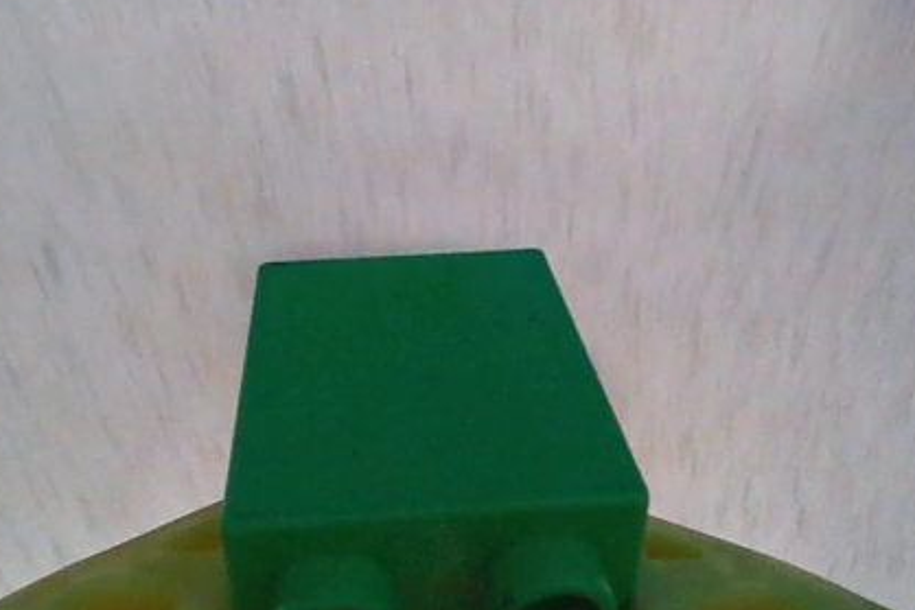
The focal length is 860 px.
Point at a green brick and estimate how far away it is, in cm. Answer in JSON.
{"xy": [434, 512], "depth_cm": 6.3}
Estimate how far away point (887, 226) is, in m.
0.300
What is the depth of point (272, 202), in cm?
26.2
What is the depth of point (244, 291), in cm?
26.2
